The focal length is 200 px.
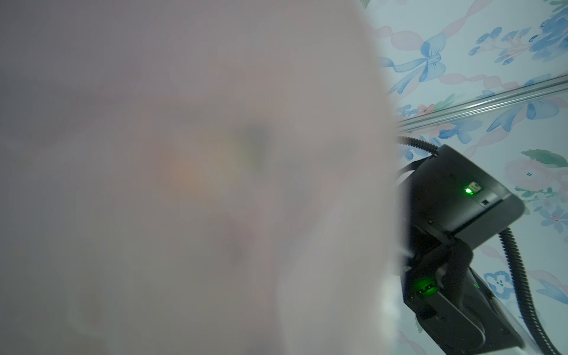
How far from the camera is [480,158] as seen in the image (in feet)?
2.060

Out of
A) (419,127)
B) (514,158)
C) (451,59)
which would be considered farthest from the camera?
(419,127)

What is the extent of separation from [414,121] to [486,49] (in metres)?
0.254

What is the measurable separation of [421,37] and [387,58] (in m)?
0.076

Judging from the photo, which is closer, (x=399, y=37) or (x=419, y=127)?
(x=399, y=37)

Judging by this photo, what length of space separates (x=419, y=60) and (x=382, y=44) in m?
0.126

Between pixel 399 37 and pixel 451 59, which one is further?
pixel 451 59

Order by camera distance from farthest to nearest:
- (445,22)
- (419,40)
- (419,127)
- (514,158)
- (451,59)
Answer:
(419,127)
(514,158)
(451,59)
(419,40)
(445,22)

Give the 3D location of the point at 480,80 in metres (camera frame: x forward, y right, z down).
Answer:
(0.581, 0.590, -0.281)

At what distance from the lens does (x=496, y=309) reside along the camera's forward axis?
0.538 ft

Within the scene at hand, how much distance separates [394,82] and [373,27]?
196mm

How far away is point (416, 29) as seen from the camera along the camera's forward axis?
0.455 meters

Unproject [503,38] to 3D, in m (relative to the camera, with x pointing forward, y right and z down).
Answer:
(0.474, 0.535, -0.323)

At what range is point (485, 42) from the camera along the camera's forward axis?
1.584ft

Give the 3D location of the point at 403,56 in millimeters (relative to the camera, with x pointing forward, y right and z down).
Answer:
(515, 322, -308)

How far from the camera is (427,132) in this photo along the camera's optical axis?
0.724m

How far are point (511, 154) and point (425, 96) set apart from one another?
0.290 meters

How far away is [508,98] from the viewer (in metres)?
0.611

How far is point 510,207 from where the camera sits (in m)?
0.136

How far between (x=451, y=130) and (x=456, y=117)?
4.1 cm

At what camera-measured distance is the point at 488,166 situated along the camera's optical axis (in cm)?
61.3

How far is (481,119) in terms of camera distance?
65.2 cm
